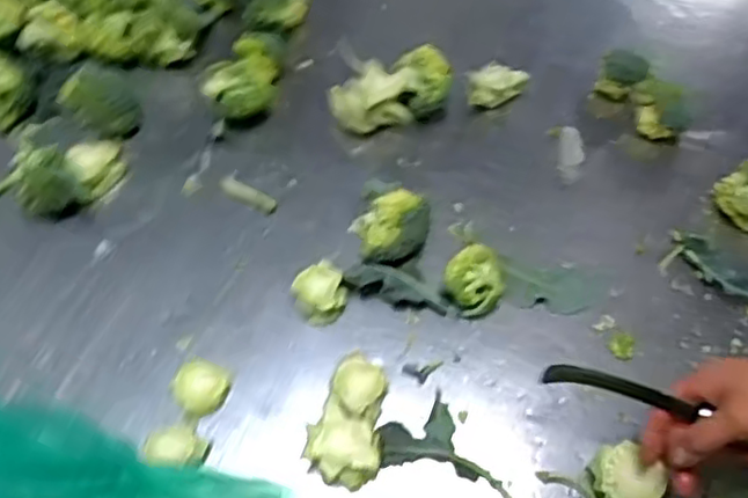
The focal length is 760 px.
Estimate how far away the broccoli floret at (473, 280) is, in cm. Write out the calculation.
Edges: (473, 243), (473, 318)
Actual size ≈ 6.7 cm
Size in pixels = 318 − 243 = 75 px
Depth = focal length × actual size ÷ size in pixels = 760 × 6.7 ÷ 75 = 67.9 cm
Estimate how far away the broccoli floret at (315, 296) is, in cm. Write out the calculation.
Edges: (320, 261), (320, 324)
Actual size ≈ 5.5 cm
Size in pixels = 324 − 261 = 63 px
Depth = focal length × actual size ÷ size in pixels = 760 × 5.5 ÷ 63 = 66.3 cm
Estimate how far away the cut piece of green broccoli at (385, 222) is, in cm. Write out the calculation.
Edges: (351, 225), (430, 225)
Actual size ≈ 7.1 cm
Size in pixels = 430 − 351 = 79 px
Depth = focal length × actual size ÷ size in pixels = 760 × 7.1 ÷ 79 = 68.3 cm
